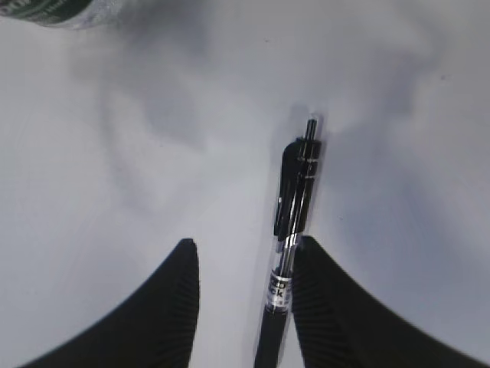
(1) To drag the bottle at pixel (75, 14) toward the middle of the image, which side of it do you hold, right or left?
Solution: right
(2) Looking at this photo directly, which side of the picture is the bottle at pixel (75, 14) on, left or right?
Solution: left
